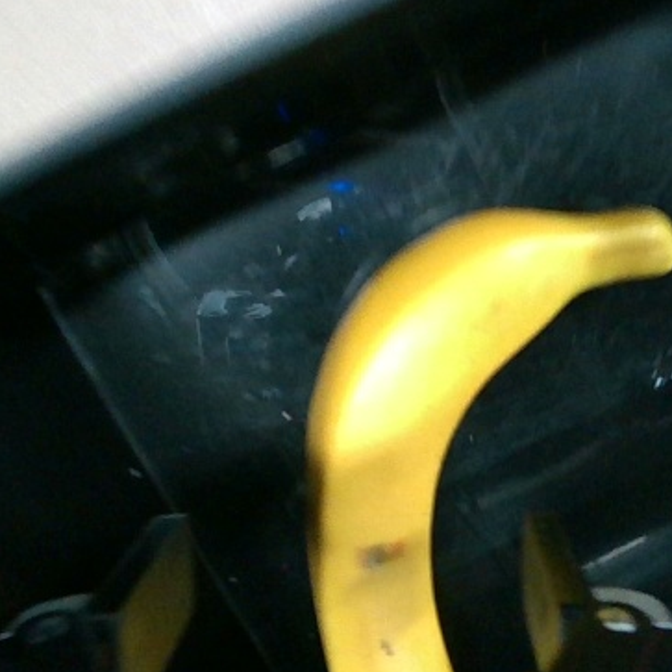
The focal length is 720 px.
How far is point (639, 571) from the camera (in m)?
0.227
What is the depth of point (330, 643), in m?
0.178
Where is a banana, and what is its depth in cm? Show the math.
Pixel: (448, 310)
Edges: (328, 662), (547, 211)
Apparent size = √((547 − 328)² + (662 − 211)²) = 501 px
Real size ≈ 12.6 cm
Distance = focal length × real size ÷ apparent size = 720 × 12.6 ÷ 501 = 18.1 cm
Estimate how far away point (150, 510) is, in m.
0.203
